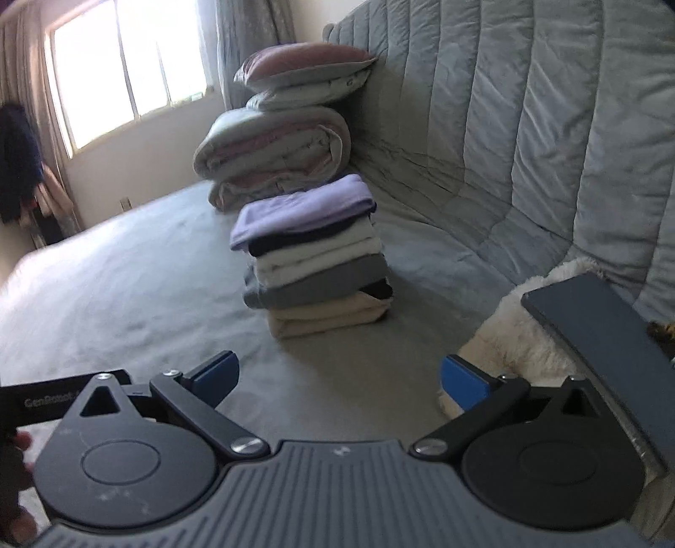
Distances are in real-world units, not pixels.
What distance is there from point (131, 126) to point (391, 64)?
2221 mm

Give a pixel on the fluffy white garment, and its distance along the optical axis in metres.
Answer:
(506, 337), 0.305 metres

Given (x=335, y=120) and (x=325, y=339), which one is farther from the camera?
(x=335, y=120)

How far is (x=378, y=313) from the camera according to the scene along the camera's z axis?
417 millimetres

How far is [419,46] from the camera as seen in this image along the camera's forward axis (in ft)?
2.11

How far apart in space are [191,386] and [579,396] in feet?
0.39

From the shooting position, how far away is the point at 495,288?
0.42m

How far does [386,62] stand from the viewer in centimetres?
80.8

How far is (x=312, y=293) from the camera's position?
389 millimetres

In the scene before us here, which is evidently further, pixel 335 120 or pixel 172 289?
pixel 335 120

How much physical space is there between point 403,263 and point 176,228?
2.429 ft

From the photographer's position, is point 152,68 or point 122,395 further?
point 152,68

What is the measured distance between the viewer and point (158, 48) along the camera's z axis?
1.73 meters

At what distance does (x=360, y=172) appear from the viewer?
94.1 centimetres

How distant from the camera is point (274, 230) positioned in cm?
36.6

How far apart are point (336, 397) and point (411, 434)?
3.77 inches

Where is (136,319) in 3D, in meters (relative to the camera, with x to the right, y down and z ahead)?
(-0.393, 0.075, 0.515)

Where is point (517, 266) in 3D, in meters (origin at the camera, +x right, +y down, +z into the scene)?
(0.279, -0.023, 0.439)
